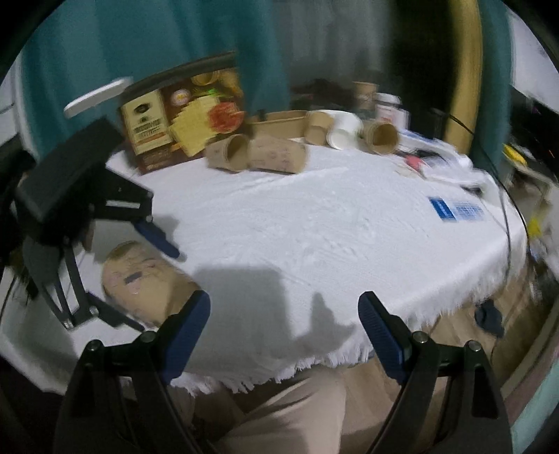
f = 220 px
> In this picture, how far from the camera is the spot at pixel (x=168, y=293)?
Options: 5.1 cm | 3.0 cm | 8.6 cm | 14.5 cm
14.5 cm
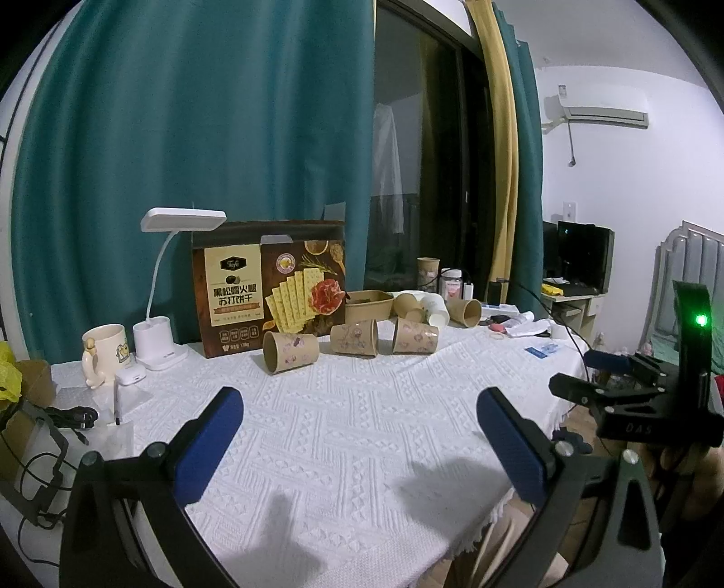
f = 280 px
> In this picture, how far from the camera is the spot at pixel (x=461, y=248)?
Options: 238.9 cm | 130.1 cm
130.1 cm
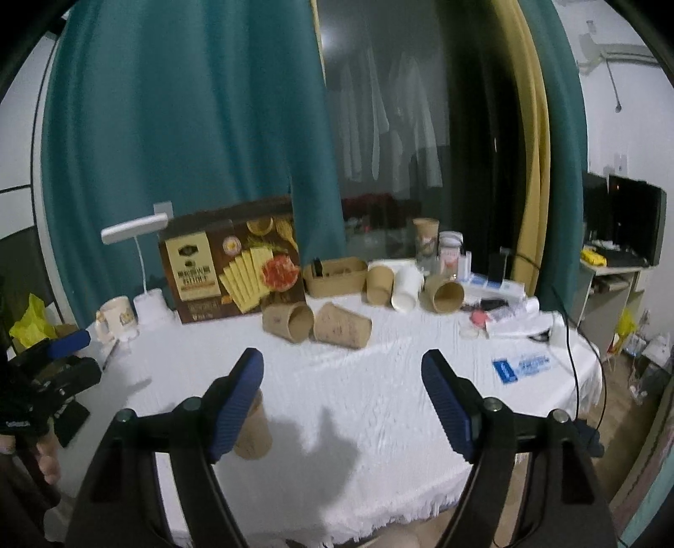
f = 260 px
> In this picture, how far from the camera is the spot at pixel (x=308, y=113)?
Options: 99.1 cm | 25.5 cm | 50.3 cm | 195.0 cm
50.3 cm
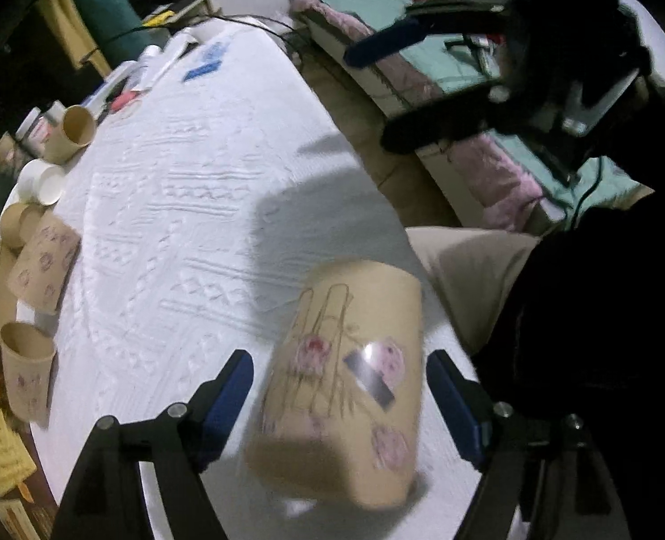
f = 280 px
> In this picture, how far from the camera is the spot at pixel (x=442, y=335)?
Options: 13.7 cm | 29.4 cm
13.7 cm
